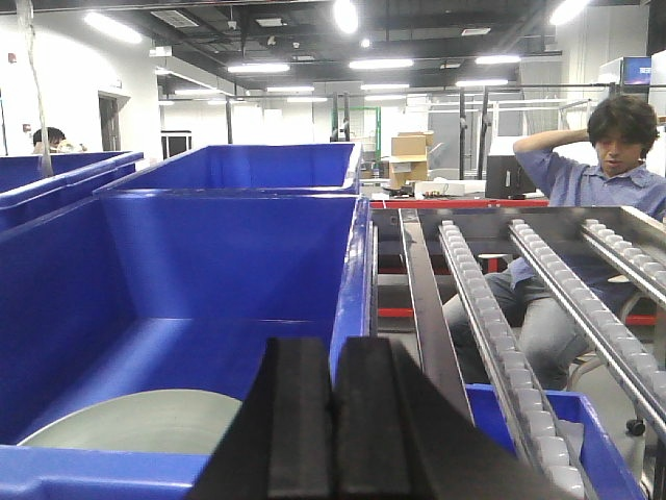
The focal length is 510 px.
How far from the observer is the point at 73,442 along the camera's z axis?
1.413 feet

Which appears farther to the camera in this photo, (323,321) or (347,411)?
(323,321)

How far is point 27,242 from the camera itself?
509 mm

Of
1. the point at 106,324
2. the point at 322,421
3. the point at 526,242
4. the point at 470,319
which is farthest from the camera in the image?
the point at 526,242

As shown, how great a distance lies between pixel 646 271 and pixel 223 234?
710mm

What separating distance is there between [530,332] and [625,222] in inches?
23.64

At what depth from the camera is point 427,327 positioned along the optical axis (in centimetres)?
66.7

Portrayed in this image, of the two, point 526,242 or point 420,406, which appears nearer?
point 420,406

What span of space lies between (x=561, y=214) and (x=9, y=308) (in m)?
1.028

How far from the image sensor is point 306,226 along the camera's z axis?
639mm

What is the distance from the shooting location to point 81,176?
2.160ft

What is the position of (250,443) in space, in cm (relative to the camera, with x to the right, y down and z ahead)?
(-1.3, 3.4, 8.4)

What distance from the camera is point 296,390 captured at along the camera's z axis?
0.318 feet

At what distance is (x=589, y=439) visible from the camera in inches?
43.20

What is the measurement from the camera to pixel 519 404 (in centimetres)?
54.0

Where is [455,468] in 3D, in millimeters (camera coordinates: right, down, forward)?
(18, 34, 75)

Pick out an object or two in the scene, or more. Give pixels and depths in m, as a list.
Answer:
- green plate (145, 421): 0.464 m
- blue bin (207, 270): 0.662 m
- seated person (593, 189): 1.732 m

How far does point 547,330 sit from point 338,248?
1155mm
